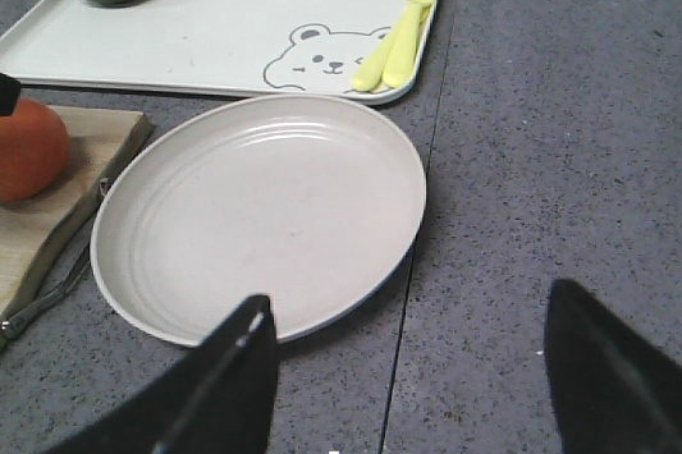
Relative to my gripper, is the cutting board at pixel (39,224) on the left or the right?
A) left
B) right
A

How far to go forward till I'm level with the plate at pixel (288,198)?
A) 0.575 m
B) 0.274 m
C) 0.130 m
B

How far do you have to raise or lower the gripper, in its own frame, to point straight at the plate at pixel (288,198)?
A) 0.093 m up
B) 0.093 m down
B

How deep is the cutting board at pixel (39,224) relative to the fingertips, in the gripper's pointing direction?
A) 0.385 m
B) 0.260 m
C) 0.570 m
B

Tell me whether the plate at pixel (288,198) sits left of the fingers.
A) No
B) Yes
B

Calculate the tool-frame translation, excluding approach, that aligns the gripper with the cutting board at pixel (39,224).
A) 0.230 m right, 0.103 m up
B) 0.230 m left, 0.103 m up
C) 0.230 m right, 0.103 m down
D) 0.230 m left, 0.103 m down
D

